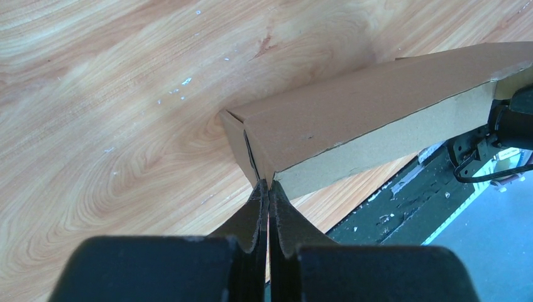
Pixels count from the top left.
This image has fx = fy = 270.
1. The cardboard box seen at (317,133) is how far from the camera?
(A) 3.0 inches
(B) 5.7 inches
(B)
2. Would you need to slide right to line up with the cardboard box?
(A) No
(B) Yes
(B)
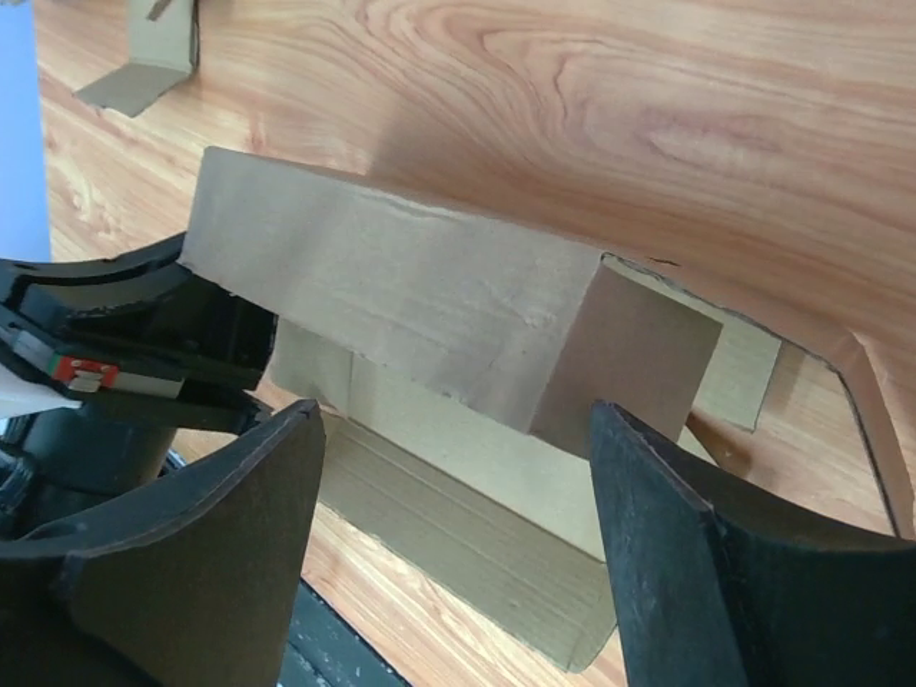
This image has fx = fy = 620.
3. The cardboard seen at (163,35) is how far from the camera?
(A) 50.9 inches
(B) 28.1 inches
(C) 8.6 inches
(D) 15.5 inches
(D)
4. Would you need to slide right to line up with the cardboard seen at (163,35)?
(A) No
(B) Yes
(A)
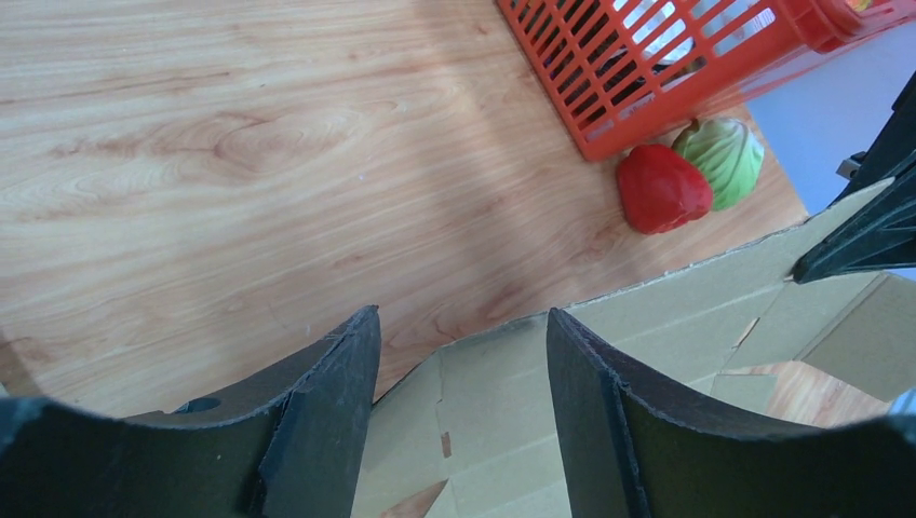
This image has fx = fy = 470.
5. The cardboard box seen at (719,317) is how far from the camera?
(A) 8.7 inches
(B) 3.0 inches
(C) 5.1 inches
(D) 1.8 inches
(A)
6. Would you need to slide right to line up with the cardboard box?
(A) Yes
(B) No
(A)
